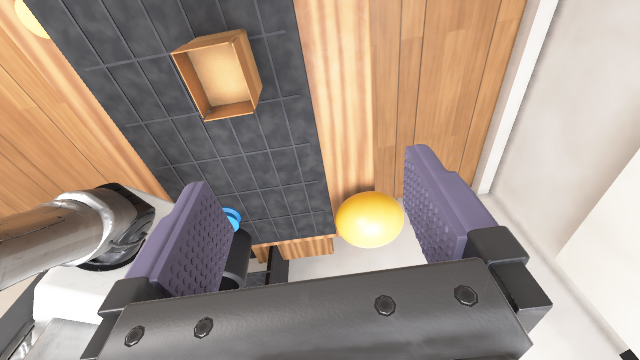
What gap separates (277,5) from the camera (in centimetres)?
55.9

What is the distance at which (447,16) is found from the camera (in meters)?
1.36

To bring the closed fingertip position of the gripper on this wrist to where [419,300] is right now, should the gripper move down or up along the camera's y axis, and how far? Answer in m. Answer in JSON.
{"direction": "down", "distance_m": 0.021}

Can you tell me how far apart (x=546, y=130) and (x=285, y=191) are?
1.57 metres

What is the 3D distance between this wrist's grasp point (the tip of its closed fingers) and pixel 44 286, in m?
0.57

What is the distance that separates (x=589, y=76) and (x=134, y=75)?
5.974 ft

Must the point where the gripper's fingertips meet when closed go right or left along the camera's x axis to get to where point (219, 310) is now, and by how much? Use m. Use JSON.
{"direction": "left", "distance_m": 0.020}

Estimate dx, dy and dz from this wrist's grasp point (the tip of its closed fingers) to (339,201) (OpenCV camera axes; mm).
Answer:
(79, 76, 842)

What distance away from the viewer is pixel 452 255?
0.08m

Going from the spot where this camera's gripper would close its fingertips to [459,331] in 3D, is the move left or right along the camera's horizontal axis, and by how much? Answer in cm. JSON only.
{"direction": "right", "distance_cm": 3.3}

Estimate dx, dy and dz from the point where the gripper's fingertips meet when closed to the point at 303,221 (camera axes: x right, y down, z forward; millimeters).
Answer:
(-61, 159, 888)

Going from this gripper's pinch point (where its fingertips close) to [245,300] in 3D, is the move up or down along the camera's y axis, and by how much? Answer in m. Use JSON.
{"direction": "down", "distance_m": 0.024}

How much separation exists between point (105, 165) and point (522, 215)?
3000 millimetres

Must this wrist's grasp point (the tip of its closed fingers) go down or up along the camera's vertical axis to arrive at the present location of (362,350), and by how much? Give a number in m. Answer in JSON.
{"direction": "down", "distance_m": 0.028}

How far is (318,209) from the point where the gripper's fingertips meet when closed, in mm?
854

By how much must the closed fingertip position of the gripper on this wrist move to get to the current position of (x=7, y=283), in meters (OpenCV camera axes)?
(-0.295, 0.093, 0.114)

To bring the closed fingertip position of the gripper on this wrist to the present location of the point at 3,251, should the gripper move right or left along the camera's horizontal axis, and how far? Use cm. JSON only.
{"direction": "left", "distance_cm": 28.9}

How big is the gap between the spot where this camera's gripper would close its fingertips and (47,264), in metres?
0.36

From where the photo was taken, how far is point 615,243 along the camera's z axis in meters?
1.04

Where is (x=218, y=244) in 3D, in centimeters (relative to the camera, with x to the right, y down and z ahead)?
(-4.9, 3.1, 12.4)
